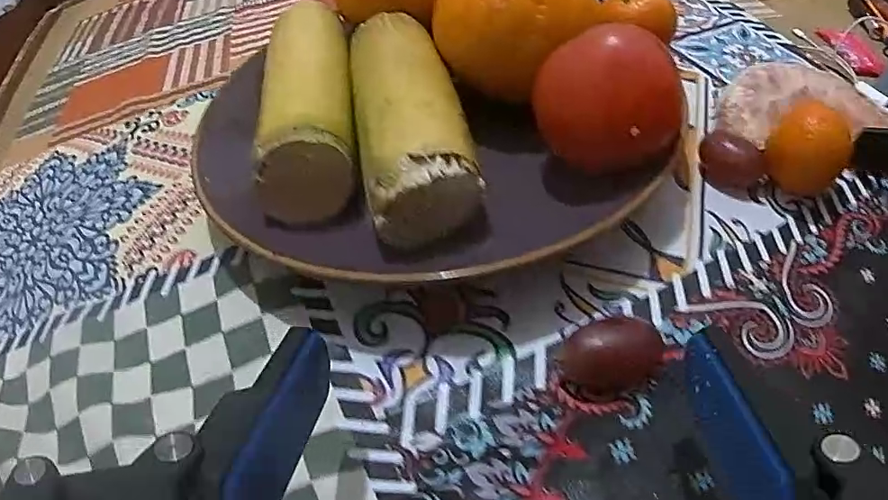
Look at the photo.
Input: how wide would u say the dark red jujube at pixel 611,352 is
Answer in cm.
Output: Approximately 2.7 centimetres.
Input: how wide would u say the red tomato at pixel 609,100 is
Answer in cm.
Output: Approximately 4.7 centimetres.
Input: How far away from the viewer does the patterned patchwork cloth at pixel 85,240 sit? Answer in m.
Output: Approximately 0.184 metres.
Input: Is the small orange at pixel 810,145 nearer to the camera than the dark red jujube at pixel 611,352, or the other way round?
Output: The dark red jujube.
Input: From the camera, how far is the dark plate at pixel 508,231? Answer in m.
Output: Approximately 0.170 metres.
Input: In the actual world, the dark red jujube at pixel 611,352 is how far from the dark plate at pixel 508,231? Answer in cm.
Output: Approximately 5.2 centimetres.
